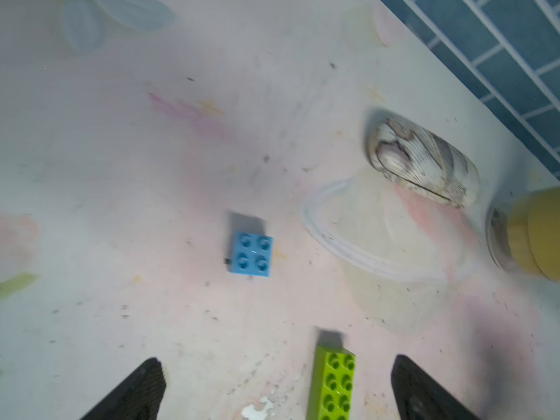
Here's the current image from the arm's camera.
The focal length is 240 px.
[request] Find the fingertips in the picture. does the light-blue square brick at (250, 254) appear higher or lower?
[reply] The light-blue square brick at (250, 254) is higher in the picture.
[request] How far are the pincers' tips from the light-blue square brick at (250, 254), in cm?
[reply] Roughly 11.2 centimeters.
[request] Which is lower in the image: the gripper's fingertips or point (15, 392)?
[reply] In the image, point (15, 392) appears lower than the gripper's fingertips.
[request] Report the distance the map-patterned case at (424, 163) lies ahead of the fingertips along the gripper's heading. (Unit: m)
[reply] Approximately 0.193 meters.
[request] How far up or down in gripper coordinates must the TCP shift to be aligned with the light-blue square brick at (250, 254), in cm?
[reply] Move 2.5 centimeters down.
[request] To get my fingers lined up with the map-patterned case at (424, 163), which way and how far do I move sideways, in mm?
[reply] It's 157 millimeters right.
